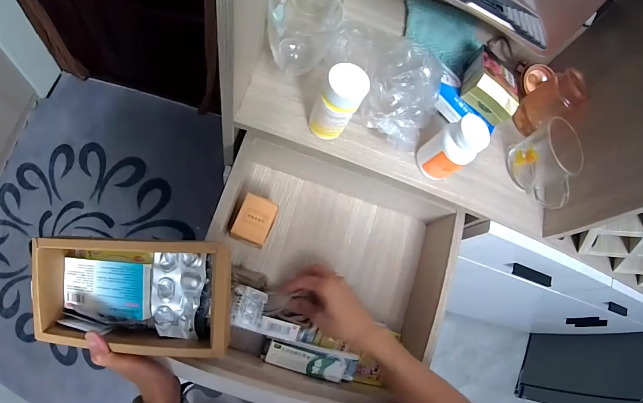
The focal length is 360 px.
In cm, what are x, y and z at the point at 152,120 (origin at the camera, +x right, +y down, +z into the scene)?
(-69.9, -34.3, 135.0)

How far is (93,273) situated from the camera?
12.92 inches

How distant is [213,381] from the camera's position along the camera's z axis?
14.06 inches

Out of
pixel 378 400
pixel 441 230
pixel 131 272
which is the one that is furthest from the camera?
pixel 441 230

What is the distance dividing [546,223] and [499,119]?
0.642 ft

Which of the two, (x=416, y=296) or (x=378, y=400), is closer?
(x=378, y=400)

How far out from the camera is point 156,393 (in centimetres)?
30.5

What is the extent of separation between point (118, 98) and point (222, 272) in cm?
139.7

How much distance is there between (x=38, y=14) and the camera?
35.62 inches

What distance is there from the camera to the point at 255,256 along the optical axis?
52.8cm

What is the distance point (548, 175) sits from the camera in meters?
0.522

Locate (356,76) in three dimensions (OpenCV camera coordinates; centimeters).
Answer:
(3.9, -12.6, 34.8)

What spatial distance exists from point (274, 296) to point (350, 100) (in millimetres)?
288

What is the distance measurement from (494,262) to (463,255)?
67 millimetres

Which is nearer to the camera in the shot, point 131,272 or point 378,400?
point 131,272

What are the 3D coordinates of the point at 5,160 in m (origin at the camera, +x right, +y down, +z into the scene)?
(-1.459, -0.189, 1.172)

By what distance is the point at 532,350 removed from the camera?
60.23 inches

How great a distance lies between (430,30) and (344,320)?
1.524 ft

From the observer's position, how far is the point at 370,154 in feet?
1.505

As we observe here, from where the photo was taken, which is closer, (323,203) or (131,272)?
(131,272)

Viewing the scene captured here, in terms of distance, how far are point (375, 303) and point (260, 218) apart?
0.234 m

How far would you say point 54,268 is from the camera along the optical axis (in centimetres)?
30.3

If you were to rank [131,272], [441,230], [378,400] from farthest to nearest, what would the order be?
[441,230] → [378,400] → [131,272]
